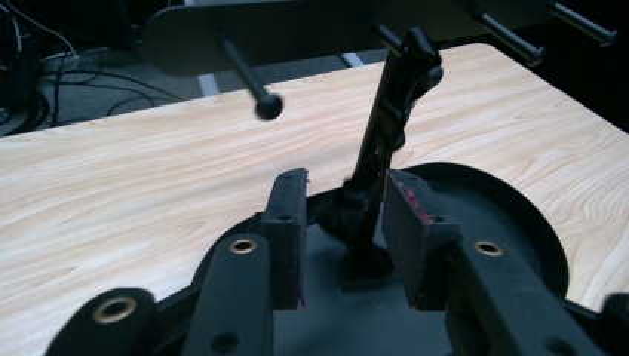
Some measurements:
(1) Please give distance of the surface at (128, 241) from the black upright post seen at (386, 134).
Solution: 0.233m
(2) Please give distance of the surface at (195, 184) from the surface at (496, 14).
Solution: 0.267m
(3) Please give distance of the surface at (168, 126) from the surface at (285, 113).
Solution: 0.131m
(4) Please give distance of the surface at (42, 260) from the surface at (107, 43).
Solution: 1.447m
